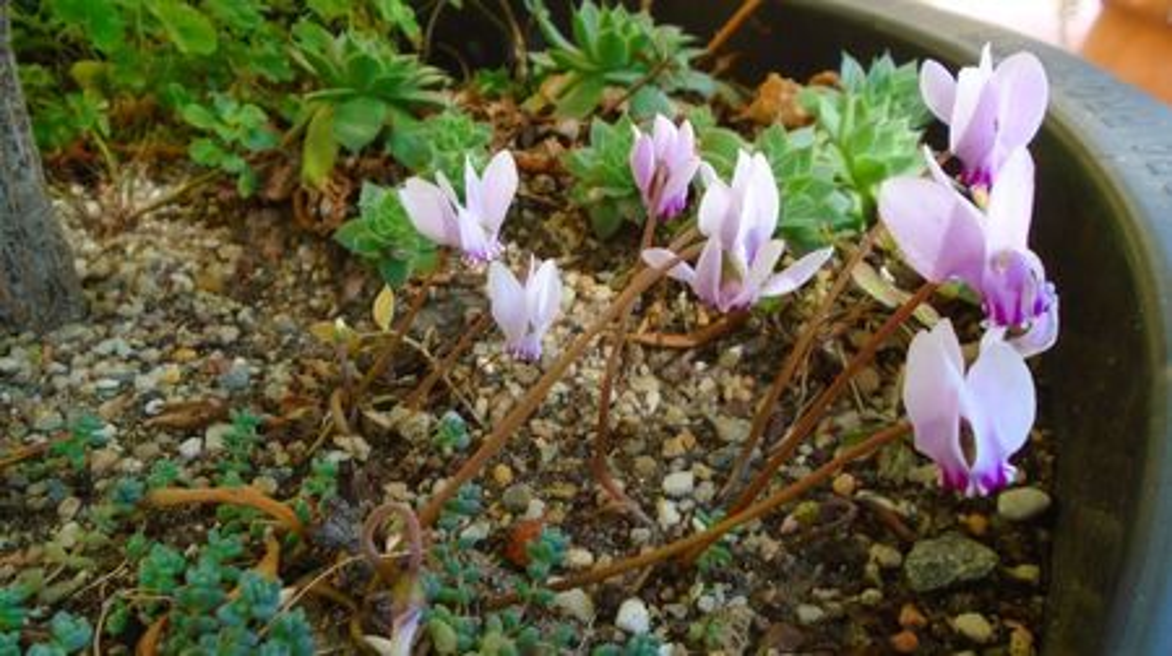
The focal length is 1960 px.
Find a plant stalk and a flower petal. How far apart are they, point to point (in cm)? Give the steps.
Plant stalk: pixel (543, 389), depth ≈ 28.4 cm
Flower petal: pixel (936, 399), depth ≈ 24.3 cm
Offset across the image ≈ 5.0 cm
Depth offset = 28.4 − 24.3 = 4.1 cm
Straight-line distance = √(offset across the image² + depth offset²) = √(5.0² + 4.1²) = 6.5 cm
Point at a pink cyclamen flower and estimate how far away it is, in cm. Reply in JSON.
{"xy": [977, 246], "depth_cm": 24.9}
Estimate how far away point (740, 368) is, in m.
0.36
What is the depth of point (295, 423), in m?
0.34
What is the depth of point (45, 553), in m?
0.31
